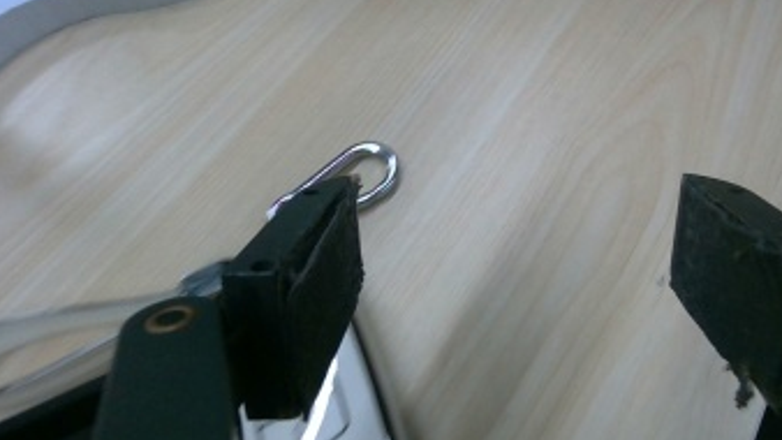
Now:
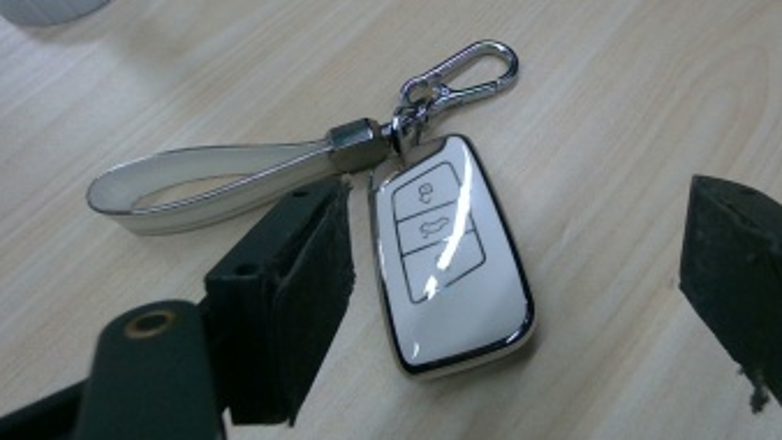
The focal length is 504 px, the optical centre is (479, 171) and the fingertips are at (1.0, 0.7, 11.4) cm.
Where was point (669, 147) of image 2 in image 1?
[559, 251]
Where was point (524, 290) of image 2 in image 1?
out of view
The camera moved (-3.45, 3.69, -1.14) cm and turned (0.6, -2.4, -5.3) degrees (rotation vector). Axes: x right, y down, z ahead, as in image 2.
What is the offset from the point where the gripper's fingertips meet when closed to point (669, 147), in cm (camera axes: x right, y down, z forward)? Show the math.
Match in image 1: (559, 251)
Lens distortion: small
Corrected for the turn = (559, 251) rotated by (-0.6, 2.4, 5.3) degrees = (573, 265)
Parallax in y = 265 - 147 = 118 px
Pixels from centre = 265 - 171 = 94 px
Depth = (focal length * move down - pixels from centre * move ahead) / parallax = (504 * 3.69 - 94 * (-1.14)) / 118 = (1859.76 - (-107.16)) / 118 = 1966.92 / 118 = 16.7 cm
Right of the camera = (x - centre x) * depth / focal length = (669 - 479) * 16.7 / 504 = 6.3 cm
Down from the camera = (y - centre y) * depth / focal length = (147 - 171) * 16.7 / 504 = -0.8 cm
From the fingertips = (right, down, depth) - fingertips = (6.3, -0.8, 16.7) - (1.0, 0.7, 11.4) = (5.3, -1.5, 5.3) cm
Between the fingers? no
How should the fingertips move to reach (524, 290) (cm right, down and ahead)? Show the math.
Match in image 1: out of view, so can't triangulate
Estimated depth ~ 13.3 cm
Right of the camera = (x - centre x) * depth / focal length = (524 - 479) * 13.3 / 504 = 1.2 cm
Down from the camera = (y - centre y) * depth / focal length = (290 - 171) * 13.3 / 504 = 3.1 cm
From the fingertips = (right, down, depth) - fingertips = (1.2, 3.1, 13.3) - (1.0, 0.7, 11.4) = (0.2, 2.4, 1.9) cm
Between the fingers? no
